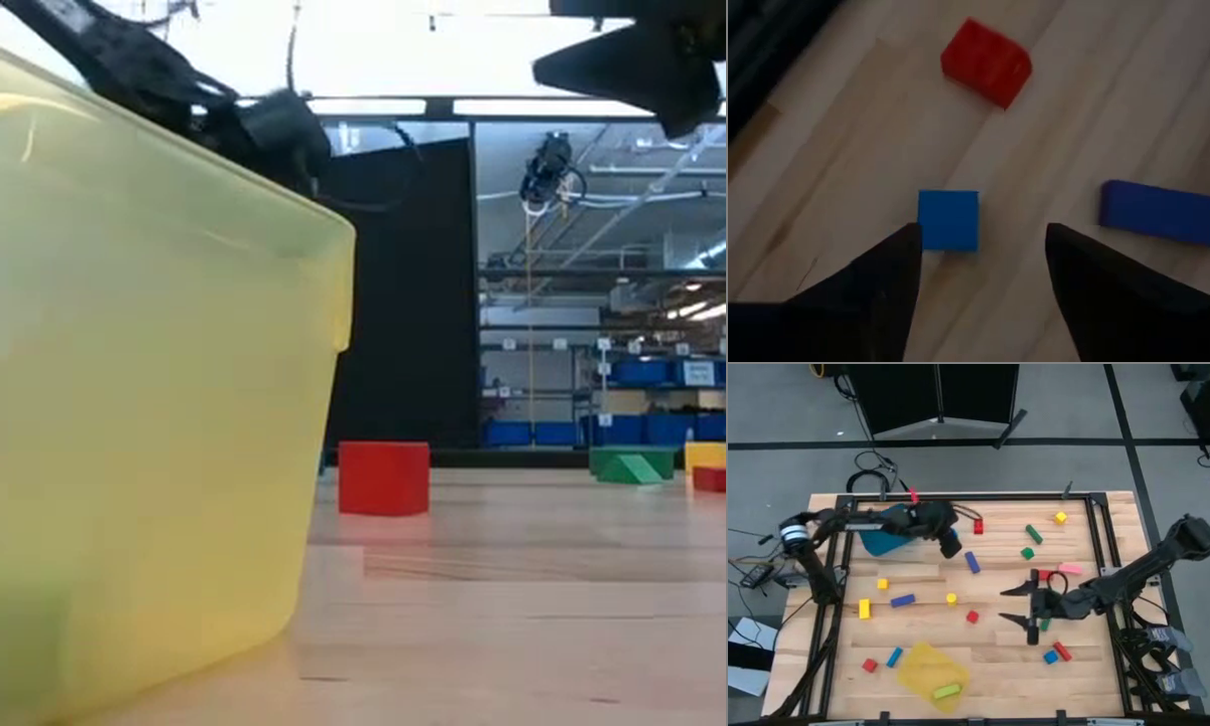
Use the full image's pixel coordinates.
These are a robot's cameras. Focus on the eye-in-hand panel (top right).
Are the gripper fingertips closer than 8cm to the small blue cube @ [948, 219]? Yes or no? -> Yes
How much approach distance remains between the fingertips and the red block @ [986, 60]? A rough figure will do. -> 10cm.
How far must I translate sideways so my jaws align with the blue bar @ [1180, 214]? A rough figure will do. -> From here, 10cm to the right.
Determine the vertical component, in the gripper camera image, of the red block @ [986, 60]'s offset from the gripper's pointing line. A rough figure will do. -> About 6cm up.
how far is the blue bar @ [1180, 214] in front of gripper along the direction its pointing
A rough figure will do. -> About 5cm along the axis.
